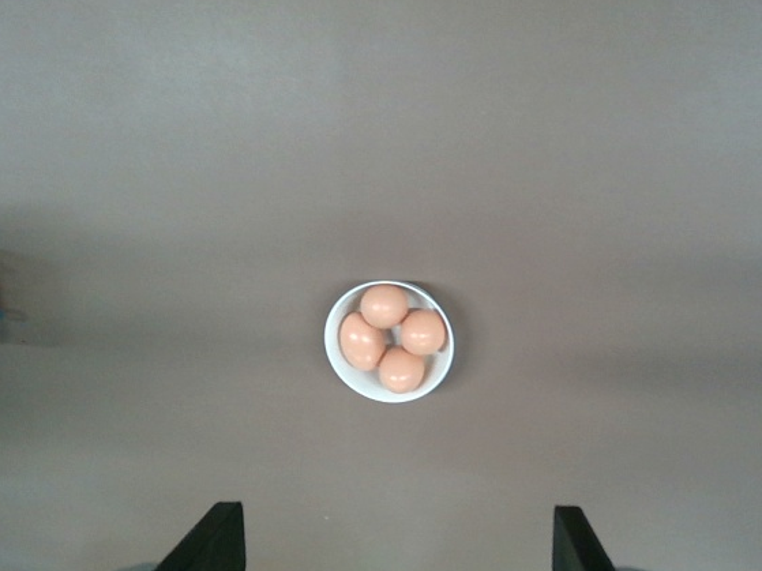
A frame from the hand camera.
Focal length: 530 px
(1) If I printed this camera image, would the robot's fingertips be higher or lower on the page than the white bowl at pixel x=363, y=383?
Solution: lower
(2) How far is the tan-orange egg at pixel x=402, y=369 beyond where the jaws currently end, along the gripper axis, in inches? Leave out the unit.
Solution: 12.6
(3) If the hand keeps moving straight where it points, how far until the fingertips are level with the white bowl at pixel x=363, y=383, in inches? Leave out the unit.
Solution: 13.6
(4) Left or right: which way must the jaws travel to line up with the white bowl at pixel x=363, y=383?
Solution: left
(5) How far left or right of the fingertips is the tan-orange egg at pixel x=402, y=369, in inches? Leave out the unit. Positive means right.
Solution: -0.7
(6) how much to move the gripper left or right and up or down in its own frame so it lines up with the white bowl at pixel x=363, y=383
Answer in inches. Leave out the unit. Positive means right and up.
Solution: [-2.3, -1.4]
